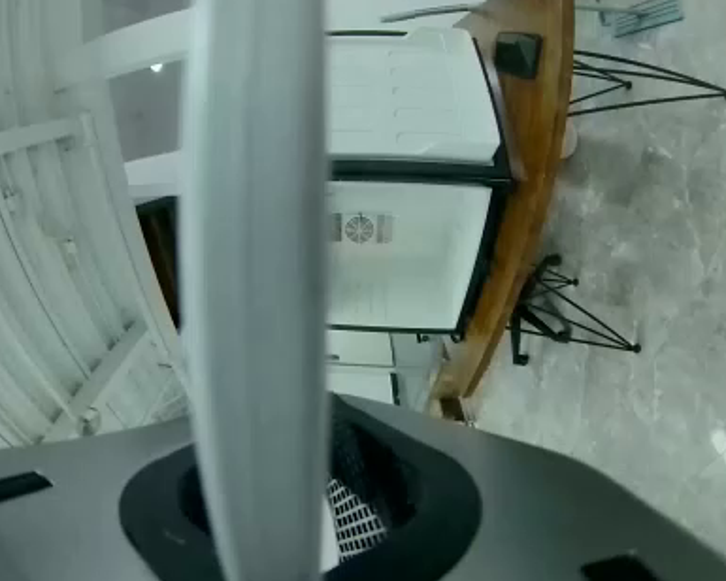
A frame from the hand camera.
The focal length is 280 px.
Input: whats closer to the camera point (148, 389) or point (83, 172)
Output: Looks like point (83, 172).
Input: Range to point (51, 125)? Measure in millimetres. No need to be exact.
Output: Somewhere near 851 mm.
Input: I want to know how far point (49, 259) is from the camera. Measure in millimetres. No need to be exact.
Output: Point (49, 259) sits about 1127 mm away.
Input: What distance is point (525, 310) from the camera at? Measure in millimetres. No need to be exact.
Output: Estimated at 1480 mm.
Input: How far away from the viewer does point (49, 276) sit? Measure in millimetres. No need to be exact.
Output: It's about 1138 mm away.
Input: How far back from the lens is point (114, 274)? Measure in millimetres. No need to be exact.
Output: Roughly 1669 mm.
